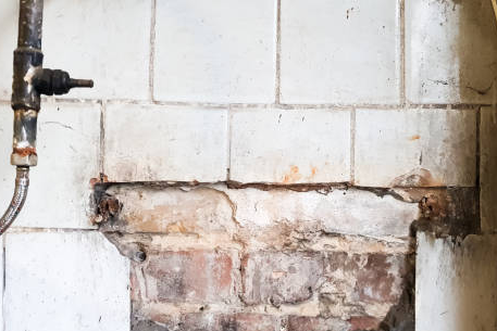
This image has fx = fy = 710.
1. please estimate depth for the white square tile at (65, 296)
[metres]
0.868 m.
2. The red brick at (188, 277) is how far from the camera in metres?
0.883 m.
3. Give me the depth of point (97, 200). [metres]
0.872 m.
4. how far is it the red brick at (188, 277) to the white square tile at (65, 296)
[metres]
0.149 m.
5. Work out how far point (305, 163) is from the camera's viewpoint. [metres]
0.874 m.
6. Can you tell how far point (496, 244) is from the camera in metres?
0.877 m.
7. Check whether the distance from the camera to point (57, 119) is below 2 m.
Yes.
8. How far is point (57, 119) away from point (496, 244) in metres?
0.557 m.
